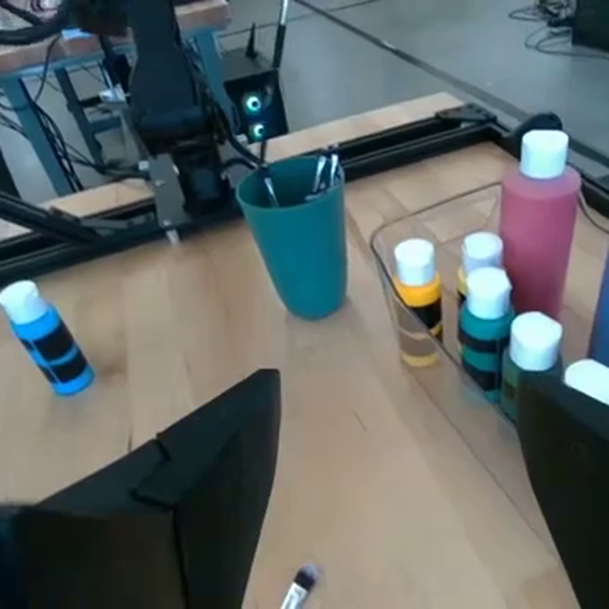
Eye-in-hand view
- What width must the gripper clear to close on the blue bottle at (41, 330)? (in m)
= 0.032
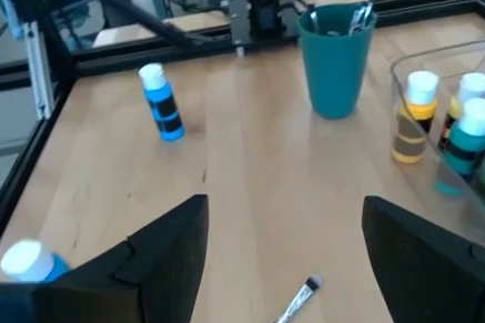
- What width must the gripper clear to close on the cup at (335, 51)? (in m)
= 0.069
